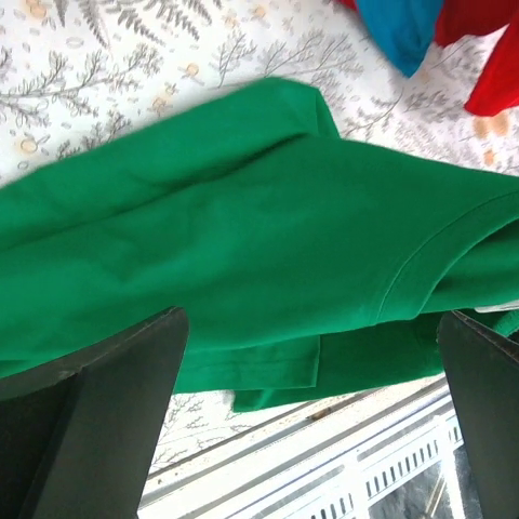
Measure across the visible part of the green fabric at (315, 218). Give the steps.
Real size ≈ 26.7 cm
Edge pixels: (315, 90), (315, 397)
Size in the image = 397 - 90 = 307 px
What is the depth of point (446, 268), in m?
0.20
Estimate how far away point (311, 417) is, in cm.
39.4
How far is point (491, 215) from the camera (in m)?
0.20
